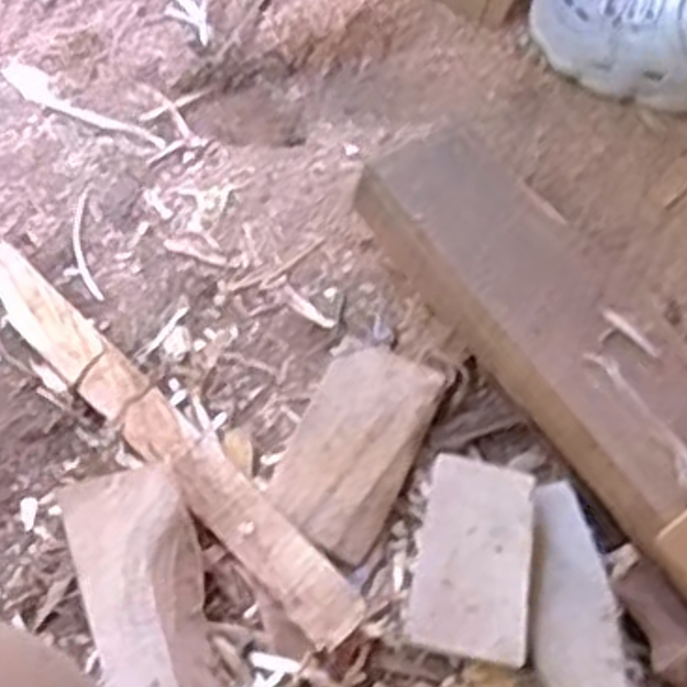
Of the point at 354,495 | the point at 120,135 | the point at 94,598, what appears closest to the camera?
the point at 94,598

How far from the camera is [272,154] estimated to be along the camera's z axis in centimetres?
113.2

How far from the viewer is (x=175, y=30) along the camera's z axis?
127.9 centimetres

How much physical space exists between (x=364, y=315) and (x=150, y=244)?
0.213m

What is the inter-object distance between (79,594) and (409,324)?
361 mm

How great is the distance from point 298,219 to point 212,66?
11.07 inches

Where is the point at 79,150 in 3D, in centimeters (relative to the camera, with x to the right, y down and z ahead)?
(-27.1, -19.8, 116.9)

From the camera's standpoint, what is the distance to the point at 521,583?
0.849 meters

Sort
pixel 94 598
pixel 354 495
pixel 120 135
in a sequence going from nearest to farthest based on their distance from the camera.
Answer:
pixel 94 598
pixel 354 495
pixel 120 135

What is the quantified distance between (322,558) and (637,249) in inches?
17.13

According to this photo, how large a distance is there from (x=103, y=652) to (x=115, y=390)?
0.221m

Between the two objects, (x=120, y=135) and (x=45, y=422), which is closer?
(x=45, y=422)

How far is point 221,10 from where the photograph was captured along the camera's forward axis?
128.4 cm

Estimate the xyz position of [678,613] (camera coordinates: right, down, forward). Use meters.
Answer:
(0.242, 0.197, 0.866)

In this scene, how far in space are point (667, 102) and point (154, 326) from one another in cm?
53.6

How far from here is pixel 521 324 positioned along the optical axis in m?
0.910

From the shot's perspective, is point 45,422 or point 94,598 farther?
point 45,422

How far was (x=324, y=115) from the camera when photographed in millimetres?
1191

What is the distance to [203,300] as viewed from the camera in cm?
100.9

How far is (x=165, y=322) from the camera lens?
3.255 feet

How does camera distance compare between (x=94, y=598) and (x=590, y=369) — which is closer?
(x=94, y=598)

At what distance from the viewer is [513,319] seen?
0.911 metres

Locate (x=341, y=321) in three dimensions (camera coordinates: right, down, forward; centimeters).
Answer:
(-0.3, -1.9, 99.5)
